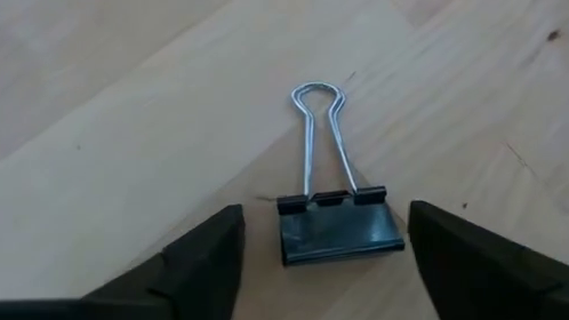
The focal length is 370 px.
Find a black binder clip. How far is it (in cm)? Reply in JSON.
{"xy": [336, 224], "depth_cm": 10.3}
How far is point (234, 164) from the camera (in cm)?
11.2
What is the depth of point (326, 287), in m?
0.108
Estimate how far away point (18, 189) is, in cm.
10.3
